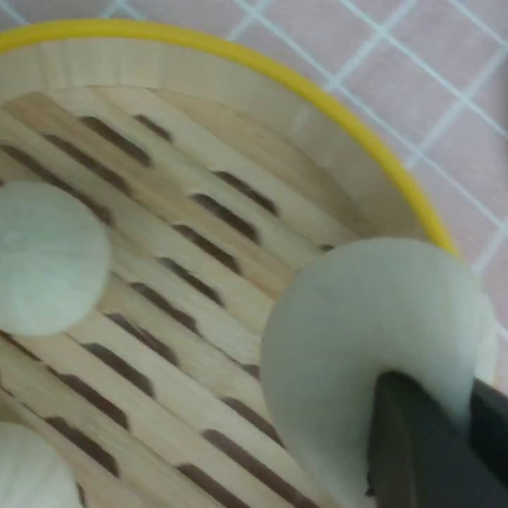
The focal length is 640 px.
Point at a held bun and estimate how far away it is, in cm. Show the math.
Location: (362, 331)
Endpoints: (279, 434), (473, 276)
Apparent span = sqrt((473 - 279)^2 + (434 - 276)^2) = 250 px
Actual span: about 4.4 cm
Depth = focal length * actual span / apparent span = 640 * 4.4 / 250 = 11.3 cm
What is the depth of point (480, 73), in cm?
30.0
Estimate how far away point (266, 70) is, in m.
0.23
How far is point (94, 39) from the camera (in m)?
0.23
